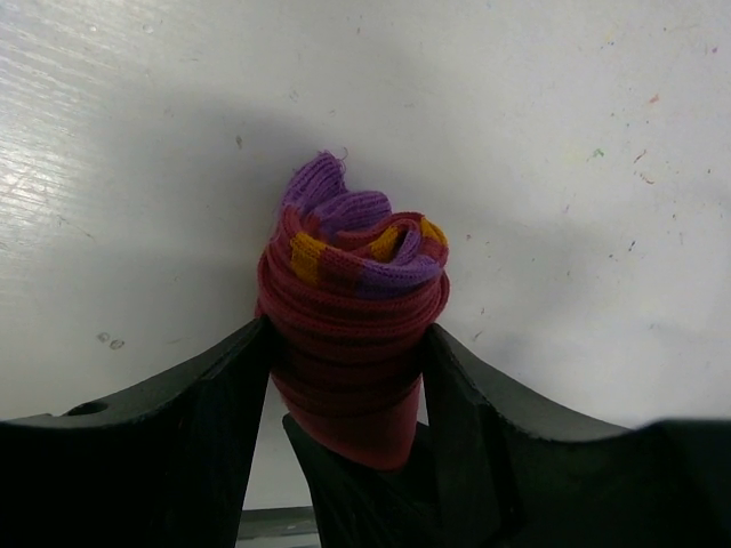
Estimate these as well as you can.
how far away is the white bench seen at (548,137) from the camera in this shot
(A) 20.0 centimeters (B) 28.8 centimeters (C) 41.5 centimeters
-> A
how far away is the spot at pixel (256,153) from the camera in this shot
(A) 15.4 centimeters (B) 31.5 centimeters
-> A
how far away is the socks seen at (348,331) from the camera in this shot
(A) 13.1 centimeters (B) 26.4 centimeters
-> A
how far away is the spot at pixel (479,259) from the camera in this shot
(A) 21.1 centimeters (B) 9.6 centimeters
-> A
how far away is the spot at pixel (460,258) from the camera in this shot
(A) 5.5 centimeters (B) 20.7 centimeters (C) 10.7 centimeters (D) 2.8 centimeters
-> B
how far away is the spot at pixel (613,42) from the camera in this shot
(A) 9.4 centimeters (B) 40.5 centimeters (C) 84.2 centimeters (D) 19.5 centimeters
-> D
